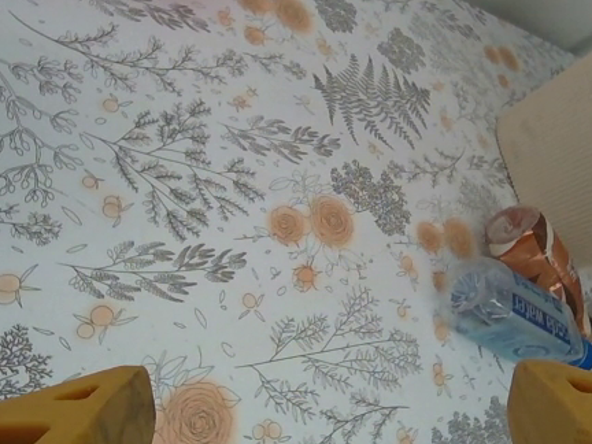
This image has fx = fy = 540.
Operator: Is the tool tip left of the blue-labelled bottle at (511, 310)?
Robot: Yes
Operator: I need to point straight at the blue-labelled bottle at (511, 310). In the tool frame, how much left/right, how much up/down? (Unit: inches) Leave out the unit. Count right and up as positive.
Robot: [5.4, -7.2]
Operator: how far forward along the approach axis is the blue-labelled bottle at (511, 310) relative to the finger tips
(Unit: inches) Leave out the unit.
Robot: 10.1
